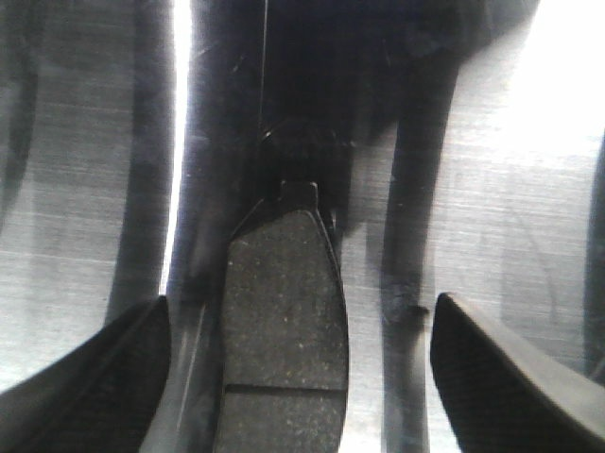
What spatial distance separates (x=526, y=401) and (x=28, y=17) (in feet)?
0.52

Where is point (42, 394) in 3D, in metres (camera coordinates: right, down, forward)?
(-0.041, 0.029, 0.074)

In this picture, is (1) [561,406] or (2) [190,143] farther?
(2) [190,143]

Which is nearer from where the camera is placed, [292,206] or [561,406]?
[561,406]

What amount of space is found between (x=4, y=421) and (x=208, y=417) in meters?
0.08

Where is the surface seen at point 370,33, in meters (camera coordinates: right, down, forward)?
(0.020, -0.051, 0.134)

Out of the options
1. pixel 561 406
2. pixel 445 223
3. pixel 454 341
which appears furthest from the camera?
pixel 445 223

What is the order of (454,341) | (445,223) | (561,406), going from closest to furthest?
(561,406) → (454,341) → (445,223)

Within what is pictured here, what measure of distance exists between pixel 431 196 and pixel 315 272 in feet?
0.13

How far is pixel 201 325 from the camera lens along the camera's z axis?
0.463ft

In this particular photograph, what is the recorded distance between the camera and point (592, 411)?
6.9 centimetres

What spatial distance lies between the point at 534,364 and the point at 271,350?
69 millimetres

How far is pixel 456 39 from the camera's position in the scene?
133 mm

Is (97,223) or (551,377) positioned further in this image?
(97,223)

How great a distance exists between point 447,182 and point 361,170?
2.5 cm

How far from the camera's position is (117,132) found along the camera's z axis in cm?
13.8

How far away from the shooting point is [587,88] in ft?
0.44

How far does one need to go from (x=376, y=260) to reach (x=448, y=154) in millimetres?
37

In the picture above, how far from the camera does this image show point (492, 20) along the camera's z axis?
0.435 ft

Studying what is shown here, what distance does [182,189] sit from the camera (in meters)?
0.14

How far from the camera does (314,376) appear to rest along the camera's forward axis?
5.11 inches

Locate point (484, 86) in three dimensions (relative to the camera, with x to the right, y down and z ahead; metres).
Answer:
(0.052, -0.036, 0.134)

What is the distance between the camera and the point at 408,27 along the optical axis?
5.26 inches
